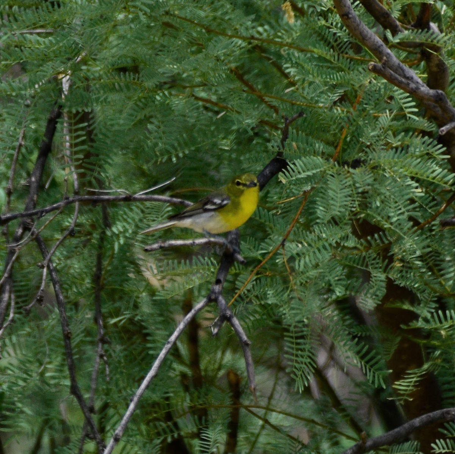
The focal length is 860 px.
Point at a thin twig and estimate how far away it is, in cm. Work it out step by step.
Location: (275, 248)
Edges: (229, 305), (314, 186)
Size in pixels = √((314 − 229)² + (305 − 186)²) = 146 px
Real size ≈ 12.5 cm
Distance from the camera = focal length × real size / size in pixels = 860 × 12.5 / 146 = 73.6 cm
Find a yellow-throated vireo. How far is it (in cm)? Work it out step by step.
Location: (218, 208)
Edges: (141, 233), (258, 191)
Size in pixels = √((258 − 141)² + (233 − 191)²) = 124 px
Real size ≈ 13.3 cm
Distance from the camera = focal length × real size / size in pixels = 860 × 13.3 / 124 = 92.2 cm
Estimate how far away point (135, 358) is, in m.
0.929
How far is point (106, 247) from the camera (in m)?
0.880
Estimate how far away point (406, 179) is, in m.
0.713
